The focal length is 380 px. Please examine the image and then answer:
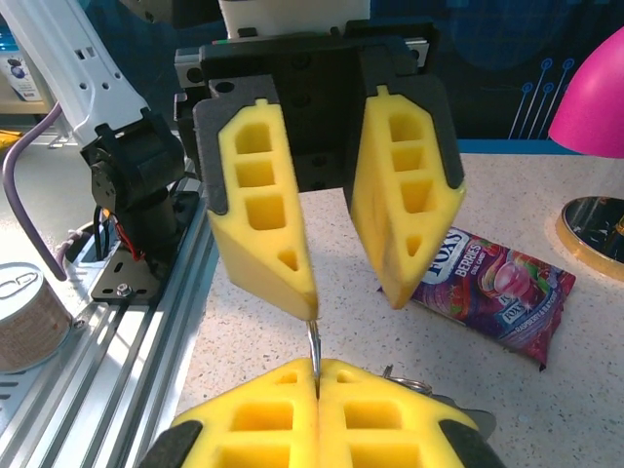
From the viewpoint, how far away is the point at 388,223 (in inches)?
4.35

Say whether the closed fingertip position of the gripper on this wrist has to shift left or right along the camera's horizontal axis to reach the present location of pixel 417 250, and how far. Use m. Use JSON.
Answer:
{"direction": "right", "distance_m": 0.028}

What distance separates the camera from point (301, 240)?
0.103m

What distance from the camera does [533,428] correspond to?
0.299 metres

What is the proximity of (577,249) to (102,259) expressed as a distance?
0.560 metres

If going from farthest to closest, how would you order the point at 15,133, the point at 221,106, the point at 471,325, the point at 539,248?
the point at 15,133 → the point at 539,248 → the point at 471,325 → the point at 221,106

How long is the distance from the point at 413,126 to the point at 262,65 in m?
0.054

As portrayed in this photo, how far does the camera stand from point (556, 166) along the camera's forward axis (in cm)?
62.9

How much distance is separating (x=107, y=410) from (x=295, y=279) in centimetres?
29.3

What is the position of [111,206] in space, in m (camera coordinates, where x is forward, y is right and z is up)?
(0.375, -0.200, 0.031)

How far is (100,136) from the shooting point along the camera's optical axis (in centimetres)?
33.9

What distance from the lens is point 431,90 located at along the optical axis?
0.404 ft

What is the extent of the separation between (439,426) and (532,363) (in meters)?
0.345

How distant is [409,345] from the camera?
1.171 feet

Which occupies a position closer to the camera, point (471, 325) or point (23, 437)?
point (23, 437)

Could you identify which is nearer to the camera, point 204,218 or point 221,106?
point 221,106

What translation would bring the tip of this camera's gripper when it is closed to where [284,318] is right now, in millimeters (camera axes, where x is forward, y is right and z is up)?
(286, -30, -45)

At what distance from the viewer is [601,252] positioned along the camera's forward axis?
1.419 ft

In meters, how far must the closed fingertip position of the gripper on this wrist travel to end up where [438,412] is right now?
0.035

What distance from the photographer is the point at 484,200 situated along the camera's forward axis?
1.793ft

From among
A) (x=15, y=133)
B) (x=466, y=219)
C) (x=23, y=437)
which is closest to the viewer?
(x=23, y=437)

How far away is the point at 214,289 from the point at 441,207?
13.25 inches

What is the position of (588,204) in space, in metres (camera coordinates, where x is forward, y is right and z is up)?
(0.504, 0.367, 0.045)

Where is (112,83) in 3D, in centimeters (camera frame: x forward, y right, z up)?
(35.0, -18.6, 14.3)

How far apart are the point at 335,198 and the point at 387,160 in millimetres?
431

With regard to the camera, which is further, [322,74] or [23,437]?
[23,437]

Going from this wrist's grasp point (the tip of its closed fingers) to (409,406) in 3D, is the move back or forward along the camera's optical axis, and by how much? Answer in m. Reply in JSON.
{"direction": "back", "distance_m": 0.025}
